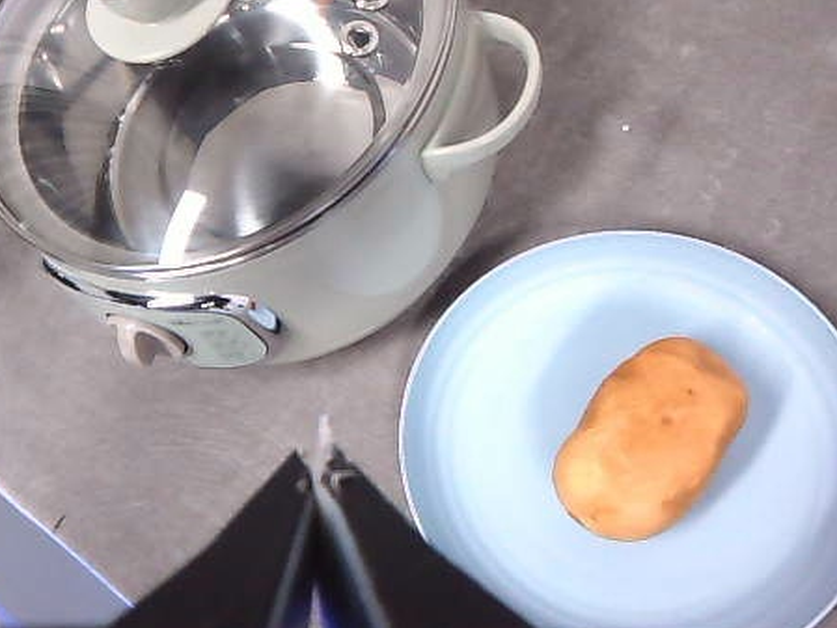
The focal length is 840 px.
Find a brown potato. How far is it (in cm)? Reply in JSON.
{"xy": [666, 412], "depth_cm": 34.1}
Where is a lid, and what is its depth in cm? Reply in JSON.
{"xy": [248, 118], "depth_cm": 51.0}
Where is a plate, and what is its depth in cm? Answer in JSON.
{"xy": [774, 541], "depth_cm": 35.9}
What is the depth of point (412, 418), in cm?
40.9
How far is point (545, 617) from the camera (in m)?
0.375
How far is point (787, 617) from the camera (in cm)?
34.0
